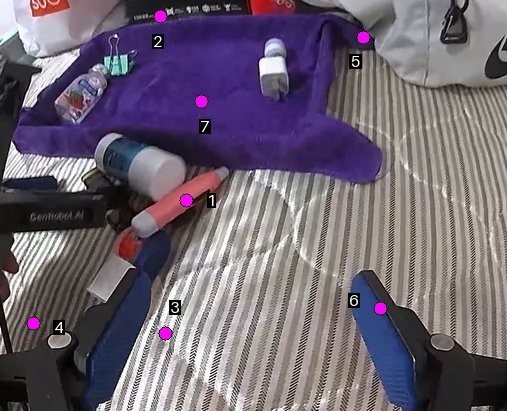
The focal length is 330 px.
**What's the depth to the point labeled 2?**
45.6 centimeters

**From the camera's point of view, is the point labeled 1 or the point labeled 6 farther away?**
the point labeled 1

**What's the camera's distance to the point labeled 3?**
20.2 centimeters

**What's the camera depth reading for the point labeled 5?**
32.6 centimeters

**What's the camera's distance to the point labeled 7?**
31.9 centimeters

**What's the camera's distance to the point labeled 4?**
21.5 centimeters

